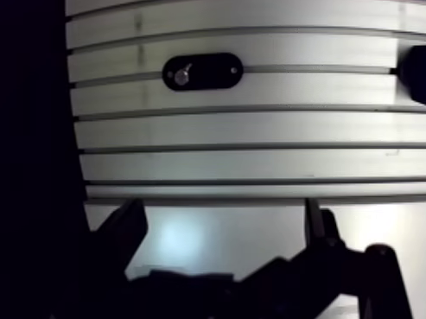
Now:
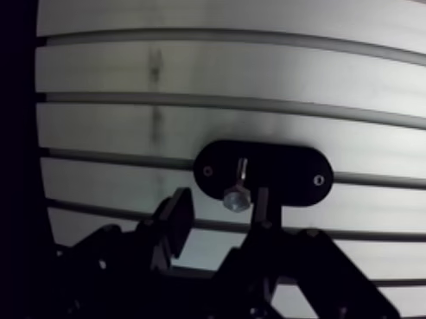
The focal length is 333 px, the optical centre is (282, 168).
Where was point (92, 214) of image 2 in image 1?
[104, 120]
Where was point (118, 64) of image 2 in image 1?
[117, 24]
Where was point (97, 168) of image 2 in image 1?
[106, 87]
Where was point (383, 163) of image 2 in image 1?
[276, 57]
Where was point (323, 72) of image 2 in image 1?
[231, 9]
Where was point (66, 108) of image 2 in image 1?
[86, 55]
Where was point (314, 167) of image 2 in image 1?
[231, 63]
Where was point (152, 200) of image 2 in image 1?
[140, 101]
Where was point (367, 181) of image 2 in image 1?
[270, 71]
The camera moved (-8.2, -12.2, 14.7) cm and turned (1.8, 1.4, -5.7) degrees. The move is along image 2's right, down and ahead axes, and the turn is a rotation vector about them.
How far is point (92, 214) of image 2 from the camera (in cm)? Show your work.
In image 1: (104, 120)
Lens distortion: too large to triangulate
Estimated depth ≈ 26.3 cm
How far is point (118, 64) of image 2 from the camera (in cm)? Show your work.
In image 1: (117, 24)
Lens distortion: too large to triangulate
Estimated depth ≈ 22.5 cm
